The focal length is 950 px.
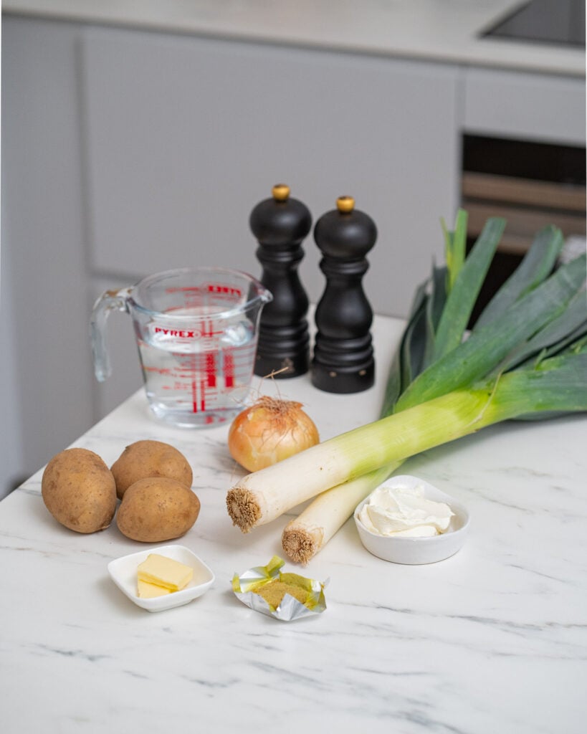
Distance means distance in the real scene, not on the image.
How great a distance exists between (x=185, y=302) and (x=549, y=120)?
3.78ft

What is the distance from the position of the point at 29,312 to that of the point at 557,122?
59.3 inches

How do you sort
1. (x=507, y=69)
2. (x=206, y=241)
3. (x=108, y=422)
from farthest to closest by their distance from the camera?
1. (x=206, y=241)
2. (x=507, y=69)
3. (x=108, y=422)

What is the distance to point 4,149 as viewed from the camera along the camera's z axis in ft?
8.34

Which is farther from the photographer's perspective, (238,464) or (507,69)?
(507,69)

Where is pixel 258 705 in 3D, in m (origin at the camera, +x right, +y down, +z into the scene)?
(-0.03, 0.27, 0.75)

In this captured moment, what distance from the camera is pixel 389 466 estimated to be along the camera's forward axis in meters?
1.06

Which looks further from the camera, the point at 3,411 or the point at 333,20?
the point at 3,411

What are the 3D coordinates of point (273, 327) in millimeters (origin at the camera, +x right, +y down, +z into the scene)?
(-27, -53, 1293)

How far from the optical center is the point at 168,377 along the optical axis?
1.18 m

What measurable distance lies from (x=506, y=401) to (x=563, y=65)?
45.1 inches

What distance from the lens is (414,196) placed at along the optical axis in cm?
222

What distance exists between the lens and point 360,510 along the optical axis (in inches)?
37.9

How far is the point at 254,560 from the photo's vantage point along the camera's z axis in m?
0.93

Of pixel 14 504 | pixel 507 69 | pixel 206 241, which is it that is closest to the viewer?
pixel 14 504

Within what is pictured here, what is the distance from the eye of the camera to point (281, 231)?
124cm

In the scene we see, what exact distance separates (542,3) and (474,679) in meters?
2.04

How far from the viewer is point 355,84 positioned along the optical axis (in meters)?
2.16

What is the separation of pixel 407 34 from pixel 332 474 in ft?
4.94

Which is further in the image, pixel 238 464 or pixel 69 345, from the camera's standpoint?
pixel 69 345

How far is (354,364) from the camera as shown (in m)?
1.26

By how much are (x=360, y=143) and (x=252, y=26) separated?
37cm

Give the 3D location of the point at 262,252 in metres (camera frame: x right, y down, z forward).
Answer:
(-0.04, -0.15, 1.28)
